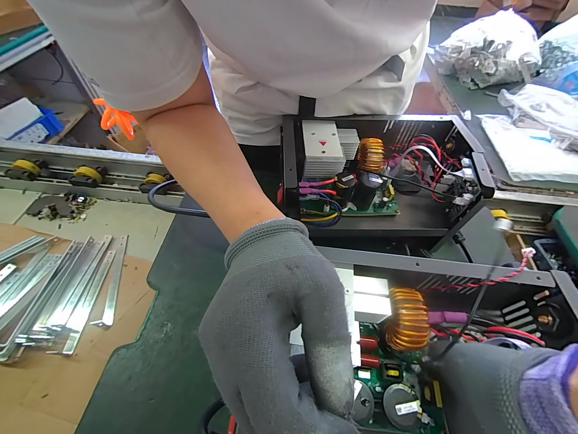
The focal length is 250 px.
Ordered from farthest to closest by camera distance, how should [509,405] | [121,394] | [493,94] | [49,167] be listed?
[493,94], [49,167], [121,394], [509,405]

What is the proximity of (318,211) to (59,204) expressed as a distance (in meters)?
0.560

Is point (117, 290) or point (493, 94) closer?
point (117, 290)

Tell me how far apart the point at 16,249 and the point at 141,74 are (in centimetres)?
49.0

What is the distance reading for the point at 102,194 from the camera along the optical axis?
1.830 ft

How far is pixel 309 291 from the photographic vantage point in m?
0.135

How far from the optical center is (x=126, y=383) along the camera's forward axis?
0.303 m

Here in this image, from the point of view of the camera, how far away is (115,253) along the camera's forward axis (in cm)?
49.2

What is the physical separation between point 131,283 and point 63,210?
0.807ft

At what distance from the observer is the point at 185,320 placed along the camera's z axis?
13.72 inches

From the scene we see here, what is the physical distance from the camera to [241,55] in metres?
0.241

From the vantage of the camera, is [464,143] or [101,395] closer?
[101,395]

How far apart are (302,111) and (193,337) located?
34.5cm

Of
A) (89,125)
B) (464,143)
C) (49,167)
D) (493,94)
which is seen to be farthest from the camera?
(89,125)

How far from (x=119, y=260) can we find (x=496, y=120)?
0.944 meters

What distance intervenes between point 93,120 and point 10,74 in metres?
0.312

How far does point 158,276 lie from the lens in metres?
0.384

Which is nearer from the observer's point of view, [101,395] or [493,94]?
[101,395]

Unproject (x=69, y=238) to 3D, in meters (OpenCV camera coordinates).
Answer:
(-0.445, 0.044, 0.511)

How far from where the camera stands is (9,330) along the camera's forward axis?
0.381 meters

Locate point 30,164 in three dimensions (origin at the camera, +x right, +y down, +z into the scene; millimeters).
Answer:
(-555, -113, 541)

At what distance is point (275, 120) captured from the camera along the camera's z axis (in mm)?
394

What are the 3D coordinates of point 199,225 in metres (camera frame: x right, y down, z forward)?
(-0.155, 0.015, 0.433)
